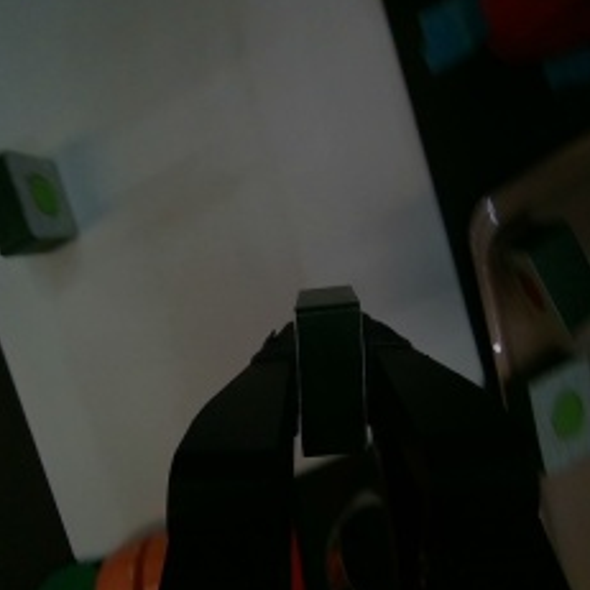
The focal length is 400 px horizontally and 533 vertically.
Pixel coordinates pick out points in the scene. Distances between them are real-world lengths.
[INFO] point-to-point distance the spot at [121, 440]–the spot at [269, 210]: 153 mm
[INFO] point-to-point distance the spot at [346, 14]–the spot at [49, 348]: 245 mm
[INFO] point-to-point distance the spot at [484, 259]–the spot at [80, 445]: 275 mm
[INFO] distance camera to the spot at [80, 445]: 273 mm
[INFO] the spot at [484, 259] camera depth: 229 mm
[INFO] camera range to the spot at [269, 210]: 241 mm
[INFO] shallower of the spot at [49, 348] and the spot at [346, 14]: the spot at [346, 14]
